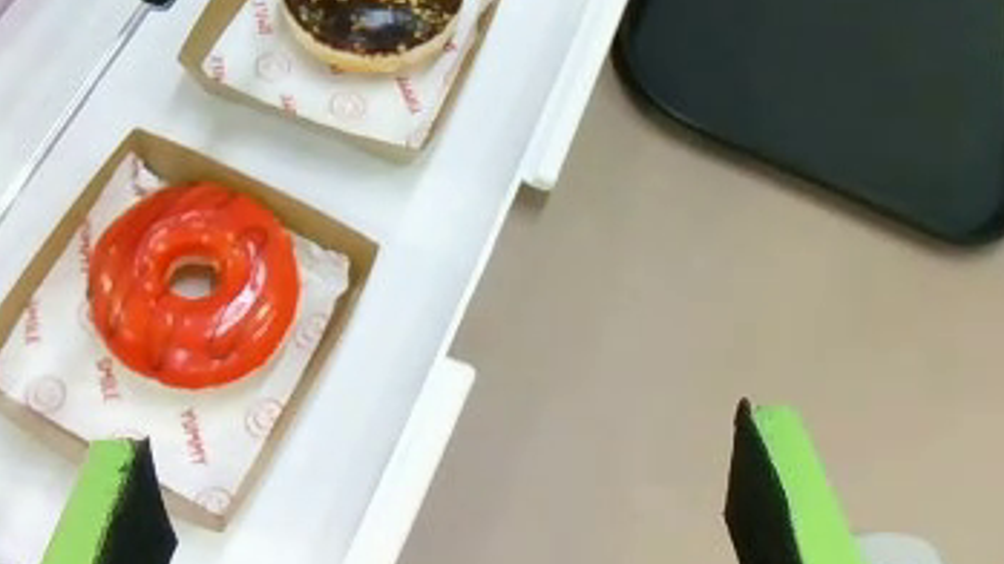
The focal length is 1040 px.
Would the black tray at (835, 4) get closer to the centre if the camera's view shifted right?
yes

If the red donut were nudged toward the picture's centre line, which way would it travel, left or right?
right

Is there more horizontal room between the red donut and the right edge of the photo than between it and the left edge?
yes

